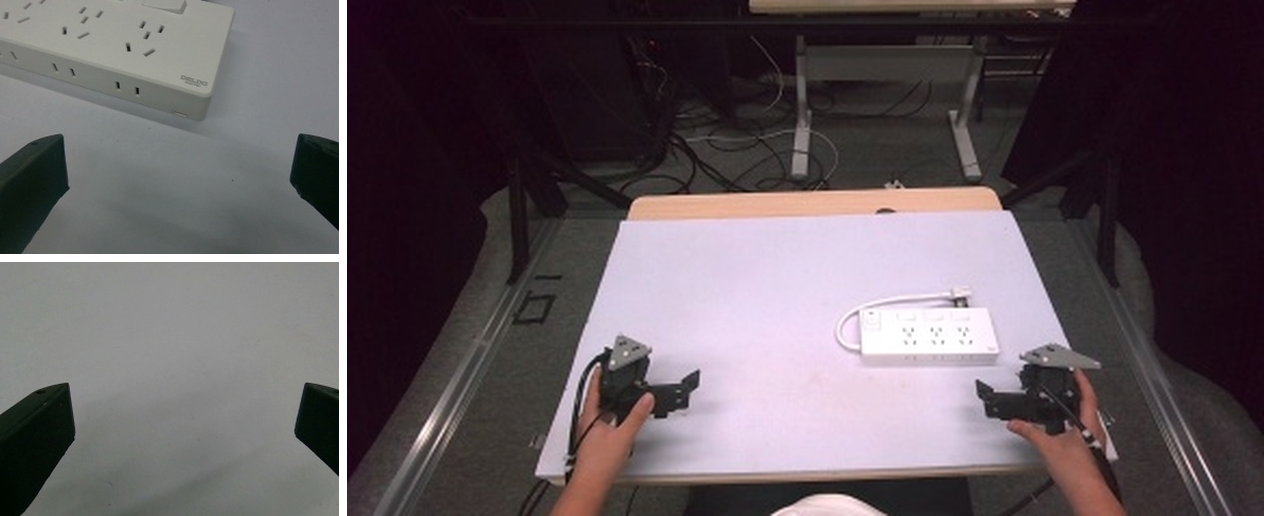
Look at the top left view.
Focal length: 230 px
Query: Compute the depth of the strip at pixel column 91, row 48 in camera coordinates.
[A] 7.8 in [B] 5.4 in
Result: [B]
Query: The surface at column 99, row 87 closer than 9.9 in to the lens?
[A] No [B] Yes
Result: [B]
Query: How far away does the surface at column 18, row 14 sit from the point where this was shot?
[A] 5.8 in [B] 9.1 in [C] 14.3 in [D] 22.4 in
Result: [A]
